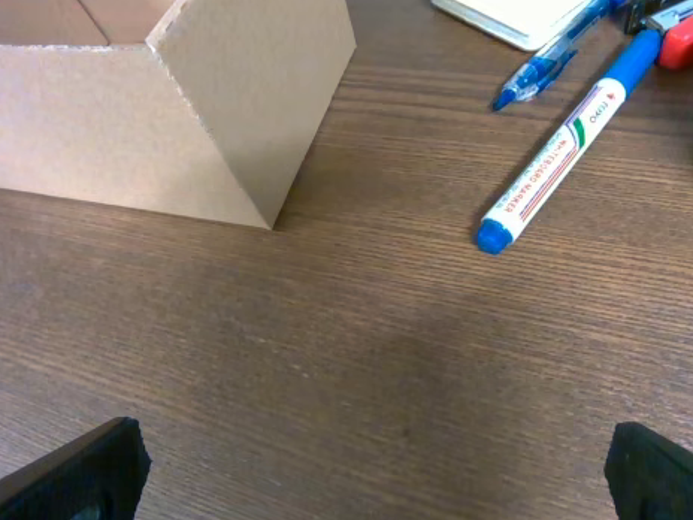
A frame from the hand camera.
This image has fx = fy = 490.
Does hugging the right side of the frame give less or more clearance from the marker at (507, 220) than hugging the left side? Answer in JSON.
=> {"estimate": "less"}
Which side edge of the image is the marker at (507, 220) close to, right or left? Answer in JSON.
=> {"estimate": "right"}
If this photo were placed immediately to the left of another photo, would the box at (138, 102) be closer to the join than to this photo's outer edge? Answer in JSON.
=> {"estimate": "no"}
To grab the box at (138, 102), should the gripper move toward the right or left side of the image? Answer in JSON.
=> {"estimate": "left"}
